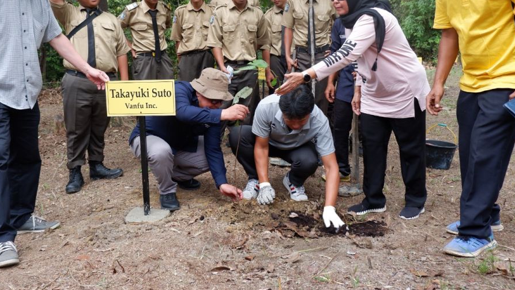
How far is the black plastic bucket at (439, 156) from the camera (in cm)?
438.7
